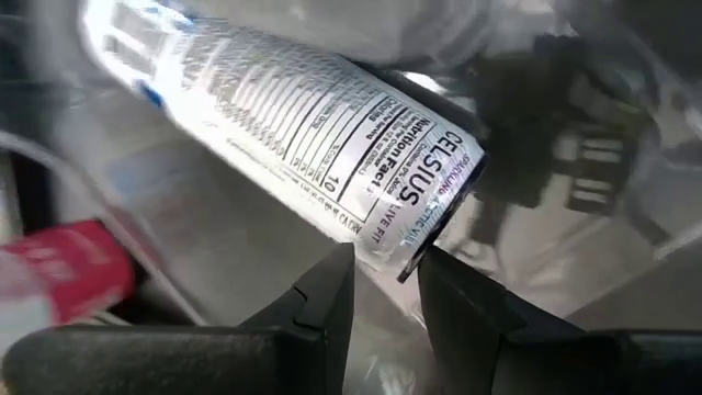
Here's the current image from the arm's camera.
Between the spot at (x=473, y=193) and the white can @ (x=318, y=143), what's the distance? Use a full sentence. A straight line from the spot at (x=473, y=193) to the white can @ (x=318, y=143) would be 8.5 centimetres long.
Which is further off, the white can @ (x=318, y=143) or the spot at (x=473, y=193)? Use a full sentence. Depth comparison of the white can @ (x=318, y=143) and the spot at (x=473, y=193): the farther is the spot at (x=473, y=193).
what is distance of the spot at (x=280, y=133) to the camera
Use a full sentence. In this image, the depth of the spot at (x=280, y=133) is roughly 11.0 centimetres.
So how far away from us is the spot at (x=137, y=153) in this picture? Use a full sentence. The camera sees the spot at (x=137, y=153) at a depth of 23.3 centimetres.
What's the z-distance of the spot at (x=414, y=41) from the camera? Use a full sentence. Relative to the camera, the spot at (x=414, y=41) sits at a depth of 15.2 centimetres.
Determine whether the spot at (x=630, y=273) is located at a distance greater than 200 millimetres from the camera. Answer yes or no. no
